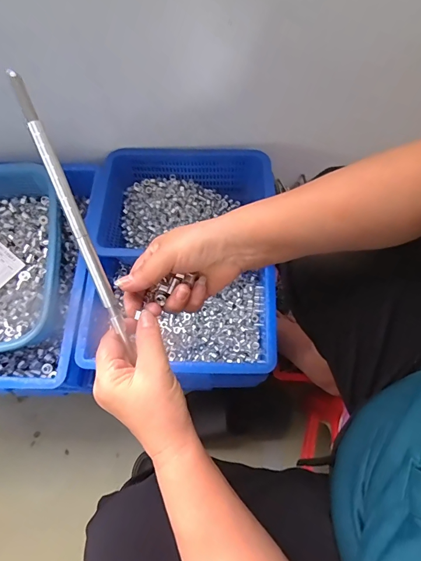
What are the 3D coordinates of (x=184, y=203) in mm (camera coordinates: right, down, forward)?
(-50, -148, 687)

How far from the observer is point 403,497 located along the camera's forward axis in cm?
23.4

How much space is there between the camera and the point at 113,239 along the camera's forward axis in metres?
0.641

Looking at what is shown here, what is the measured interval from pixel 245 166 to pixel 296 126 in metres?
0.128

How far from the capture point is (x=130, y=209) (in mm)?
691

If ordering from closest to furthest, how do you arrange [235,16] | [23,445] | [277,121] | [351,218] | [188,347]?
1. [351,218]
2. [235,16]
3. [188,347]
4. [277,121]
5. [23,445]

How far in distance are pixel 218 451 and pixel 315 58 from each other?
2.491 ft

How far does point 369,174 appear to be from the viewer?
31.4 cm

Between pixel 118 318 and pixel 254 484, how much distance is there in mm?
247

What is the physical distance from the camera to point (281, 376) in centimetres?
69.5

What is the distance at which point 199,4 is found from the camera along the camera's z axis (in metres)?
0.471

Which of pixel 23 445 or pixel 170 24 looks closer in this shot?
pixel 170 24

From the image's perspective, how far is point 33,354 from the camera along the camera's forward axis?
61.4 cm

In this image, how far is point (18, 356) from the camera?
0.619m

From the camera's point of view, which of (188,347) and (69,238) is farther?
(69,238)

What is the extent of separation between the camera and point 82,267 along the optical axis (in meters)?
0.590

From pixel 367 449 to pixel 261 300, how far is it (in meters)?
0.301

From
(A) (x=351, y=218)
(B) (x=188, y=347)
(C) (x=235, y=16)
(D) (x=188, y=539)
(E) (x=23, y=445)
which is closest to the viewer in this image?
(D) (x=188, y=539)

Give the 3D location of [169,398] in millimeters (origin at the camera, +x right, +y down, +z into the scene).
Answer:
(-34, 98, 298)

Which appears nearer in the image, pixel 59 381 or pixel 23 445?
pixel 59 381

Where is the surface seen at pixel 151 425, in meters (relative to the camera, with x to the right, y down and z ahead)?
(-0.049, 0.120, 0.296)

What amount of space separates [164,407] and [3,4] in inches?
23.42

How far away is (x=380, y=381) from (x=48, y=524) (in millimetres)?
706
